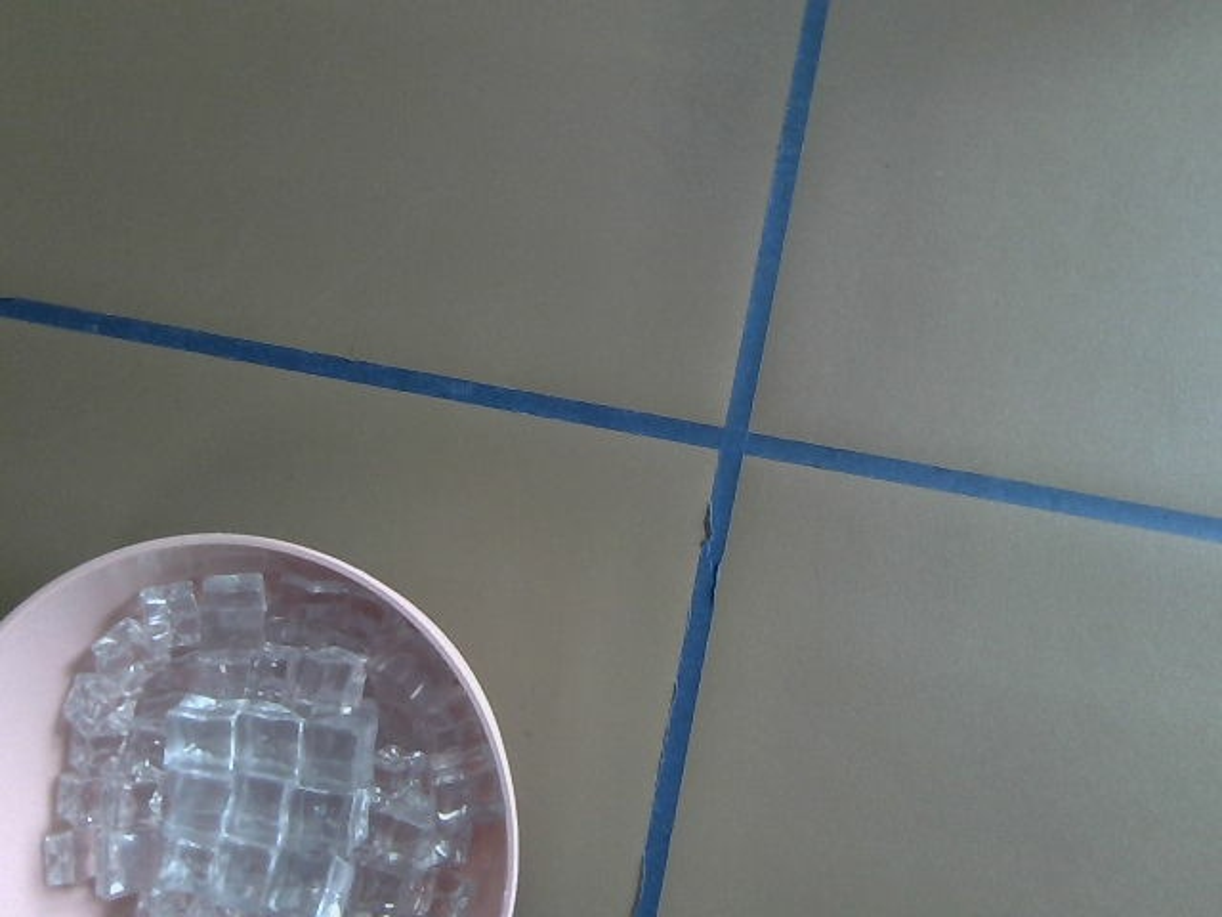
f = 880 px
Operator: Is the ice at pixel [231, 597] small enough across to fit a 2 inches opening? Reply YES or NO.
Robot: YES.
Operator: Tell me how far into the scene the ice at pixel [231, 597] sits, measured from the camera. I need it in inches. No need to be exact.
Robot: 13 inches.
